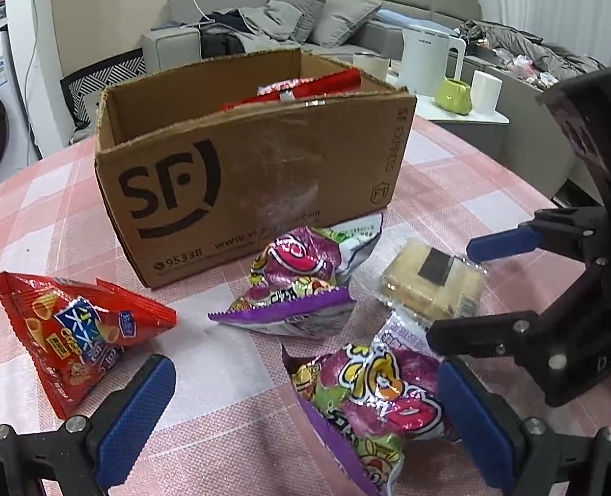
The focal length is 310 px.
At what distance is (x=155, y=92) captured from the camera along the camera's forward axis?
224mm

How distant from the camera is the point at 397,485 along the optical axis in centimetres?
10.9

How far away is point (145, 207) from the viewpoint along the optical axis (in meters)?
0.144

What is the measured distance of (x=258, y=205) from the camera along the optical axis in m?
0.182

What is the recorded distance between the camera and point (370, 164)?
8.08 inches

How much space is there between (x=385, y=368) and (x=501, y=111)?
1.176 metres

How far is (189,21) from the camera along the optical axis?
126.1cm

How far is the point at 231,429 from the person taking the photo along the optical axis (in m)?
0.128

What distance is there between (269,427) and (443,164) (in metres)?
0.310

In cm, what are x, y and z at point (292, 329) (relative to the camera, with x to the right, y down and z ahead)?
(-0.6, 3.8, 14.5)

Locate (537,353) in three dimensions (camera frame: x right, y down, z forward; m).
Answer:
(0.085, 0.037, 0.086)

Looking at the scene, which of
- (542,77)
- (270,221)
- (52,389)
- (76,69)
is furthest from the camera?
(76,69)

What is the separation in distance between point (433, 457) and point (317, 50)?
5.417 feet

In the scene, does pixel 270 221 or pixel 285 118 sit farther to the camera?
pixel 270 221

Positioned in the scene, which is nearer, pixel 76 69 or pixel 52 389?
pixel 52 389

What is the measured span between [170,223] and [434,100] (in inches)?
35.21

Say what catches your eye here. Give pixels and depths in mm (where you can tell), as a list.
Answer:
- clear cracker pack (434,282)
- open SF cardboard box (259,172): 166 mm
- red chip bag (80,335): 112 mm
- paper roll (485,91): 747 mm
- white kettle (432,58): 750 mm
- green bag (455,96): 694 mm

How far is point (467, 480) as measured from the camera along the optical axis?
0.348 feet
